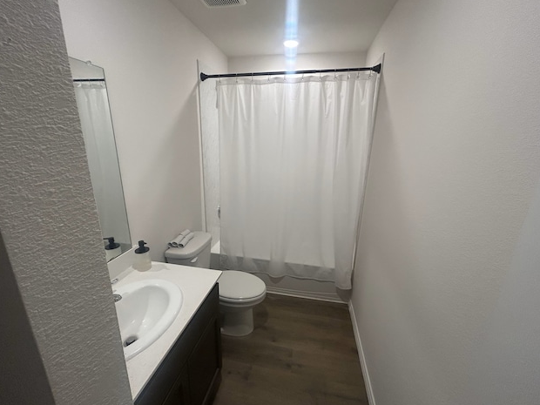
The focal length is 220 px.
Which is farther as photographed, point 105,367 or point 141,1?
point 141,1

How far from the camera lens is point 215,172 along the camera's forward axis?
226cm

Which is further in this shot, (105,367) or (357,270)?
(357,270)

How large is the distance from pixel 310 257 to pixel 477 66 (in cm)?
177

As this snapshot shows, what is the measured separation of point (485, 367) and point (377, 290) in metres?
0.84

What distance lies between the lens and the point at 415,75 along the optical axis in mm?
1056

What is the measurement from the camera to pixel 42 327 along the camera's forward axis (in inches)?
12.9

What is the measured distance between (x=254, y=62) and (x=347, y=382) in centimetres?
291

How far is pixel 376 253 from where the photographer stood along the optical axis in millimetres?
1441

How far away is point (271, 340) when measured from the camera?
1784 millimetres

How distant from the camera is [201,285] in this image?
1162 millimetres

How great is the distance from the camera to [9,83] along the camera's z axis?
28cm

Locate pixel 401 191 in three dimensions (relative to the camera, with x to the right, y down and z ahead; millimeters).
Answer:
(664, -57, 1131)

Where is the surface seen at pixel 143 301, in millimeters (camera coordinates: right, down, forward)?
(-630, 493, 1110)

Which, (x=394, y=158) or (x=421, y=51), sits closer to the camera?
(x=421, y=51)

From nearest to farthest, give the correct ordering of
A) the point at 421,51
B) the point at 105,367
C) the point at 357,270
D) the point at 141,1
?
the point at 105,367, the point at 421,51, the point at 141,1, the point at 357,270

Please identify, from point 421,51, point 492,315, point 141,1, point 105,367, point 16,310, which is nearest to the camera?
point 16,310

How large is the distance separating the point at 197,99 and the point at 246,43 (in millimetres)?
724

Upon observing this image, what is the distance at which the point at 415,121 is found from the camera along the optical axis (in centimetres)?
103

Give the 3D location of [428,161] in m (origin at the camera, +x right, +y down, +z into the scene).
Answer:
(0.63, -0.16, 0.88)

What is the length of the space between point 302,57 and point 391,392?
271 cm

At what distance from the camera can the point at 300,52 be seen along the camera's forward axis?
7.36ft

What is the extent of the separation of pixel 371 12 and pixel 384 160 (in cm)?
101
